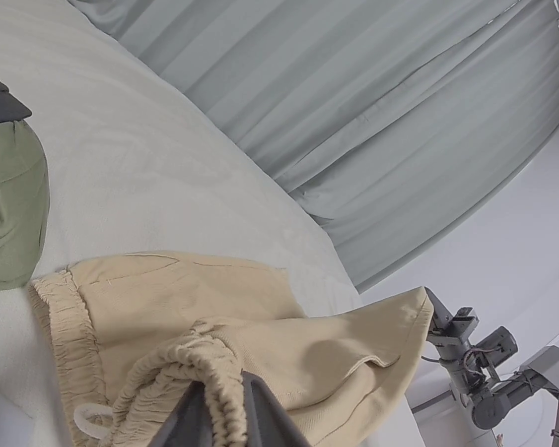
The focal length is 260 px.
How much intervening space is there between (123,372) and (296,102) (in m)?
1.219

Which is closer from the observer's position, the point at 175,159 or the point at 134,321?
the point at 134,321

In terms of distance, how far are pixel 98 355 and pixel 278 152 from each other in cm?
127.8

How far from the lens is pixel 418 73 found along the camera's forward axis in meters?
1.144

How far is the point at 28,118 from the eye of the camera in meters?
0.192

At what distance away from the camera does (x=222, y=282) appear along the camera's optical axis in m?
0.303

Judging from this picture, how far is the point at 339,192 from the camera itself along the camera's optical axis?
4.991 feet

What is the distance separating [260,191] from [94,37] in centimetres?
73.8

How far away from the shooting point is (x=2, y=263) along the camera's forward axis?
0.339 feet

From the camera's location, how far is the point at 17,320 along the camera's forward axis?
0.345 ft

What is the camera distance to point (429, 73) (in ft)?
3.727

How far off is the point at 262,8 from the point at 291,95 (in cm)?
38.8

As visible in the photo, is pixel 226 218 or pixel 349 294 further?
pixel 349 294

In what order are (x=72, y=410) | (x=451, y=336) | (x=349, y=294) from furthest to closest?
(x=349, y=294), (x=451, y=336), (x=72, y=410)

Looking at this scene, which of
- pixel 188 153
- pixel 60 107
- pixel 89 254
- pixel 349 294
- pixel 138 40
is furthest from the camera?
pixel 349 294

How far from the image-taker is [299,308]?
1.682 feet

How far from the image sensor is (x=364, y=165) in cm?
144.2

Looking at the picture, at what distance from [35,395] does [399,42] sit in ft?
5.045

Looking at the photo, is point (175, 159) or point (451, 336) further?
point (175, 159)

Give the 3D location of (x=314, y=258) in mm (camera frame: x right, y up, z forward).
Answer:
(128, -127, 947)

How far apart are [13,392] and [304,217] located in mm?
1368

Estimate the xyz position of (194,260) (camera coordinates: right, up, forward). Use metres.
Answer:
(-0.099, -0.044, 0.291)

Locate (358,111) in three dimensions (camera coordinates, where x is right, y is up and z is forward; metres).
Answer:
(0.408, 0.554, 1.249)
